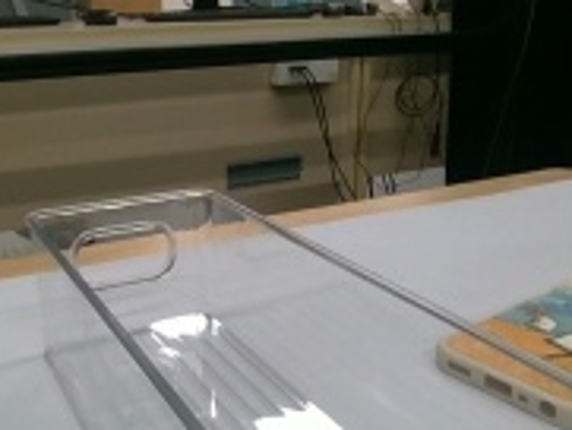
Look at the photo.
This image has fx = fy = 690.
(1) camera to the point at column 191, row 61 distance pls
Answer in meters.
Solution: 1.23
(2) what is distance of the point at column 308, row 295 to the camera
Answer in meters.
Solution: 0.28
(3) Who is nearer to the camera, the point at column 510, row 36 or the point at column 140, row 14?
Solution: point at column 510, row 36
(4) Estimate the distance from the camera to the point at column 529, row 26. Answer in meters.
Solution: 1.58
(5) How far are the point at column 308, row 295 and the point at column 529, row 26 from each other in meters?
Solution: 1.46
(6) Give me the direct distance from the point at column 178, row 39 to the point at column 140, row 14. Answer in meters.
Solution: 0.50
